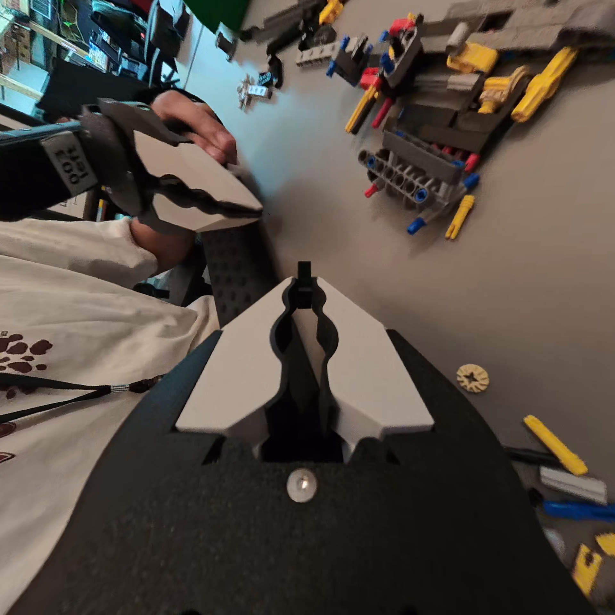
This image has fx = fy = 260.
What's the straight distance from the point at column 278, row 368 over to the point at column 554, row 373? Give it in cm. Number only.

10.9

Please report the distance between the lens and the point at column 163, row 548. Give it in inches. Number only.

1.7

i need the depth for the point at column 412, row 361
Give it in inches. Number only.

3.2

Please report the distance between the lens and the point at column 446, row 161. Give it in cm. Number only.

11.9

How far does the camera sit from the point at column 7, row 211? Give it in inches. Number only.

6.4

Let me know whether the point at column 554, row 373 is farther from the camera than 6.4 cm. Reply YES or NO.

YES.

